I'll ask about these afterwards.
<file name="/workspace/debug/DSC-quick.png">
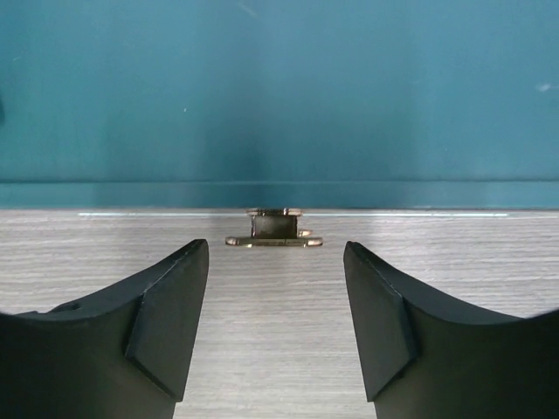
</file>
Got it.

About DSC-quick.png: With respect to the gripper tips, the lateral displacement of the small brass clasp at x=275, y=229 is 1 millimeter right.
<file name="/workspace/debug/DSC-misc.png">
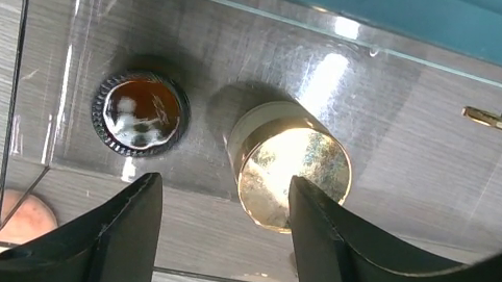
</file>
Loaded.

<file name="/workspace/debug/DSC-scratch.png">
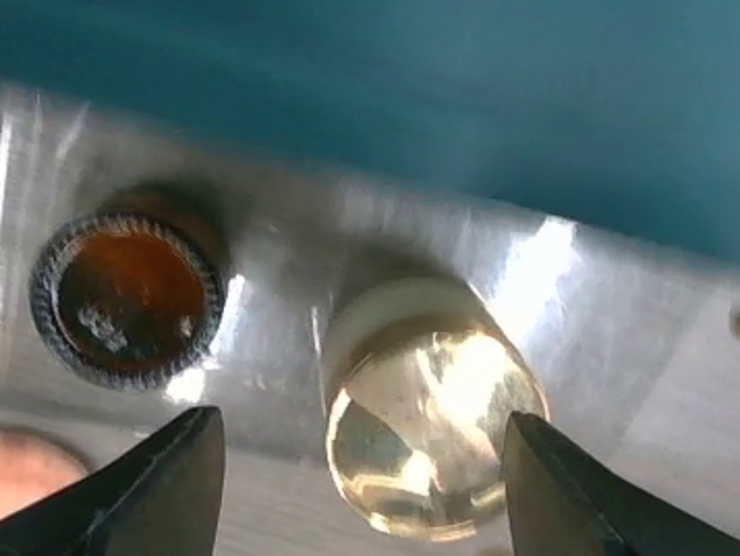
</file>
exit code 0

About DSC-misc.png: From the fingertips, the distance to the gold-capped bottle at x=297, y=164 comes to 35 millimeters.
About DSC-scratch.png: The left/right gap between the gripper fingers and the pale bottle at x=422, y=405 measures 13 millimeters right.
